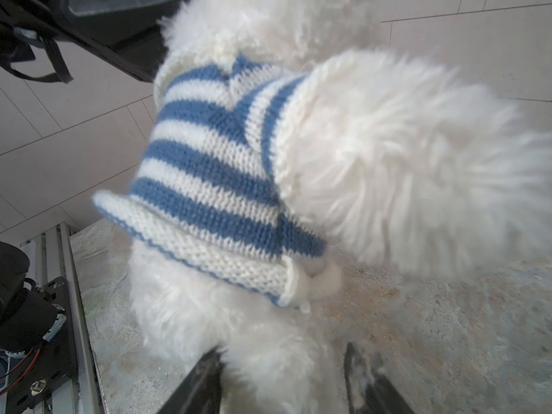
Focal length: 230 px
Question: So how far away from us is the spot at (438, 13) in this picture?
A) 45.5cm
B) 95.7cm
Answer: A

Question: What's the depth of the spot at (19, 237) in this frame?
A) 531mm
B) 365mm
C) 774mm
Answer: A

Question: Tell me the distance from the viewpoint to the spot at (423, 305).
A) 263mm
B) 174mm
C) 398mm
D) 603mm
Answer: A

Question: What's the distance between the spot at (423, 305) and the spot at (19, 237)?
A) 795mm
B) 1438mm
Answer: A

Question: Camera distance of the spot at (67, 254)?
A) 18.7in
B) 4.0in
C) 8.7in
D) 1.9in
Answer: A

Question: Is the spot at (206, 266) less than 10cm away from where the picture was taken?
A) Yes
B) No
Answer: A

